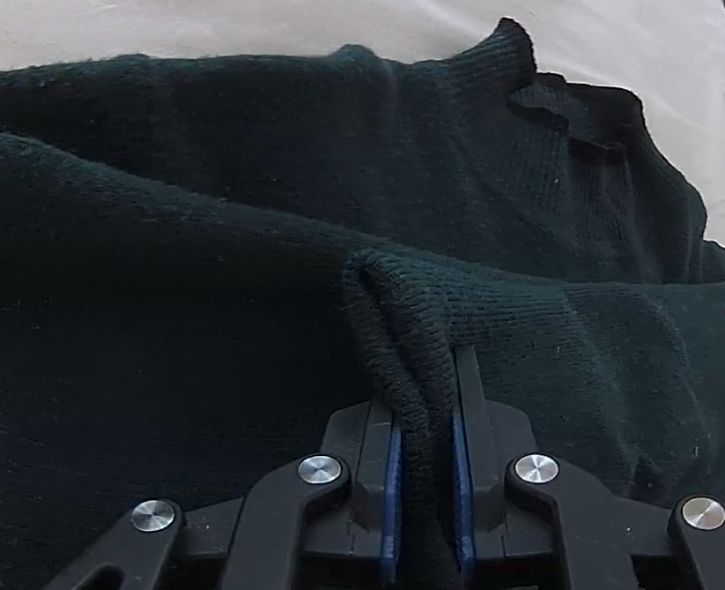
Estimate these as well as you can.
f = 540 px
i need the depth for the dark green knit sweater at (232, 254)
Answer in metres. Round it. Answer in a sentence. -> The dark green knit sweater at (232, 254) has a depth from the camera of 0.12 meters.
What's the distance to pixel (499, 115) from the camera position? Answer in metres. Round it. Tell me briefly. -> The picture puts pixel (499, 115) at a depth of 0.21 meters.
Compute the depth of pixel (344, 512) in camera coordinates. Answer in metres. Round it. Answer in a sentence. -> Seen from the camera, pixel (344, 512) lies at a depth of 0.08 meters.
